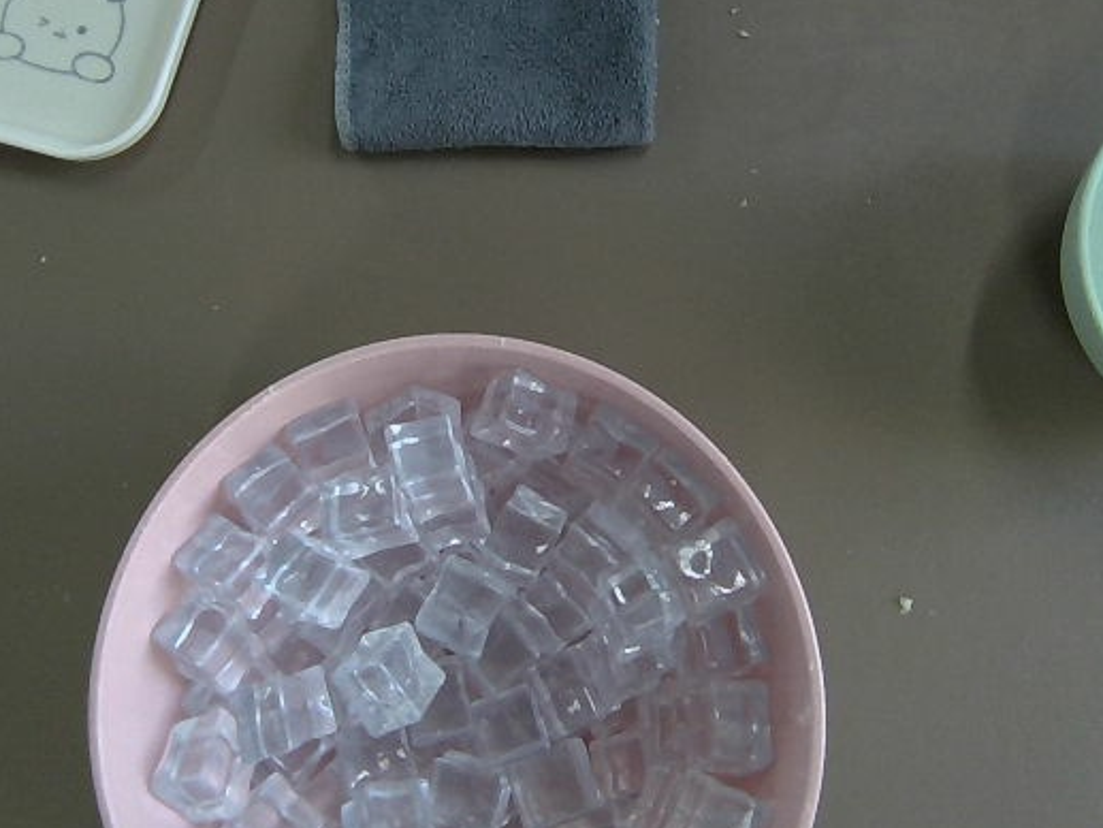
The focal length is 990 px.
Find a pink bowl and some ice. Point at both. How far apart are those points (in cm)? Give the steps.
Pink bowl: at (135, 688), depth ≈ 28.7 cm
Ice: at (201, 777), depth ≈ 29.5 cm
Offset in the image plane ≈ 3.4 cm
Depth offset = 29.5 - 28.7 = 0.8 cm
Total distance = sqrt(offset in the image plane^2 + depth offset^2) = sqrt(3.4^2 + 0.8^2) = 3.5 cm
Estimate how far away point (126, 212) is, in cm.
39.4
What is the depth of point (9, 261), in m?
0.40
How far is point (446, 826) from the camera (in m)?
0.31
